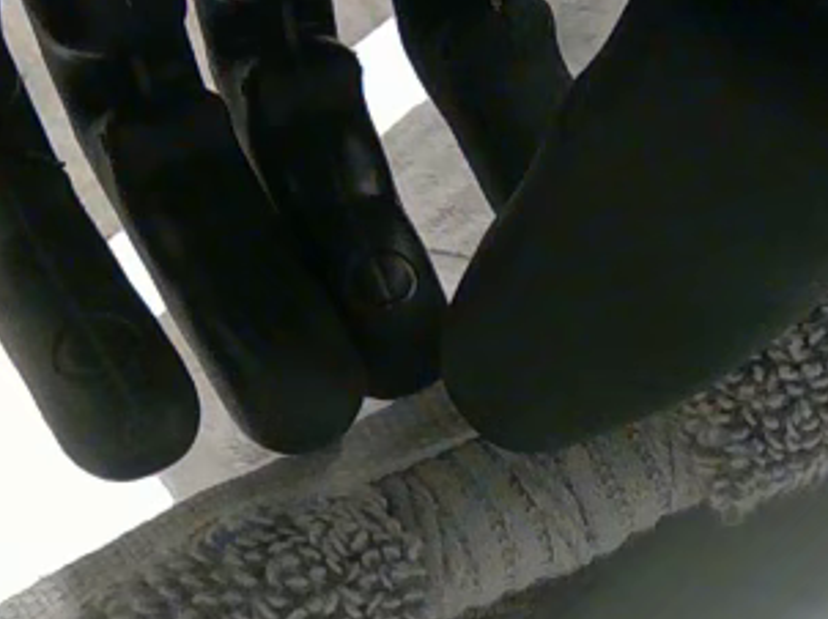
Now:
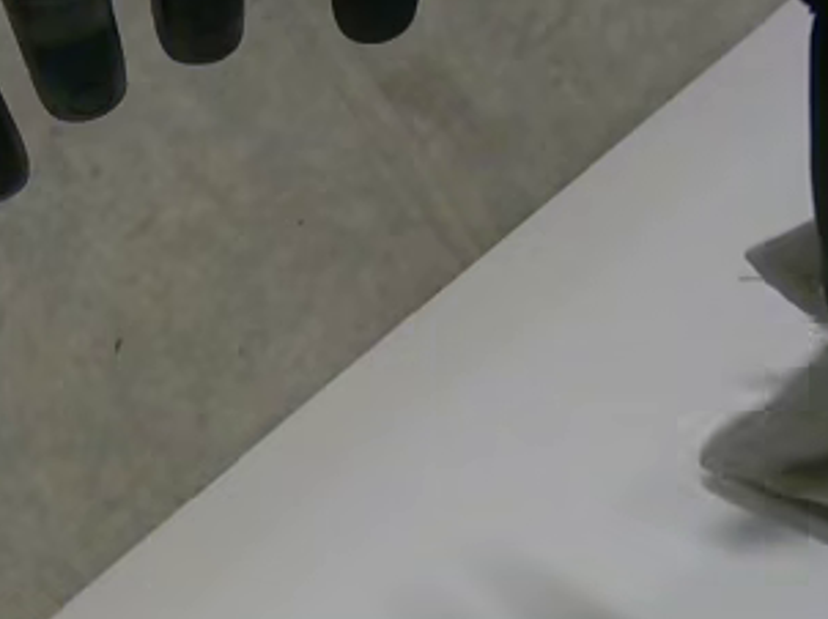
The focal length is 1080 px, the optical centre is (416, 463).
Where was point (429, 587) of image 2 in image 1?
hidden
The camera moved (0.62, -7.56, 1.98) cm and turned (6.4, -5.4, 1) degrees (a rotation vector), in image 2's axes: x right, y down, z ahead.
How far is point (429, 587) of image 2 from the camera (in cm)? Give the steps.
Same point in image 1: hidden, so can't triangulate
Depth by eye ≈ 37.8 cm
